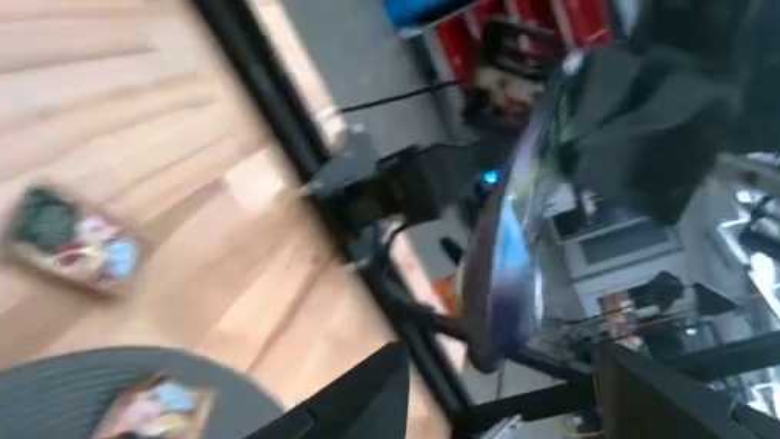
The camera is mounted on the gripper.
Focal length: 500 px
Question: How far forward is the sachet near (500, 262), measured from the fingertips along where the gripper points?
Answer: Moving straight along its axis, the tool tip reaches the level of the sachet near (500, 262) after 1.0 inches.

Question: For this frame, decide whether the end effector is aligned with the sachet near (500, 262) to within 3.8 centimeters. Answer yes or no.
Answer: Yes

